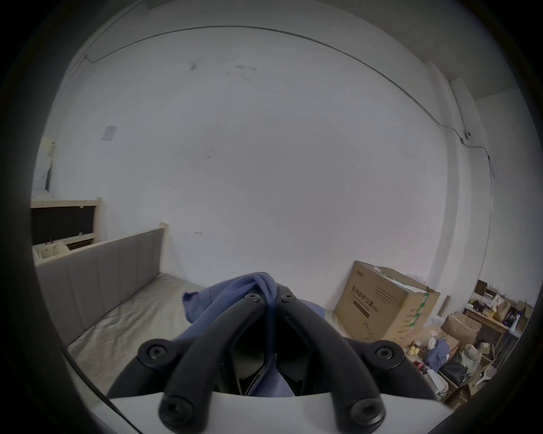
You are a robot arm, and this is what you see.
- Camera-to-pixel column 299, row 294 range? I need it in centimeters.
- Approximately 117.0cm.
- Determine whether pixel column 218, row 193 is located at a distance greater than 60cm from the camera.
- Yes
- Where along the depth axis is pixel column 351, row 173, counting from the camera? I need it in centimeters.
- About 112.7cm.
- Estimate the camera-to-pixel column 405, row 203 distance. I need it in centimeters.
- Somewhere near 119.3cm.
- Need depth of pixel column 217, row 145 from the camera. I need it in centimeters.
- That's 103.1cm.
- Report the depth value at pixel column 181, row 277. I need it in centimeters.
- About 106.9cm.
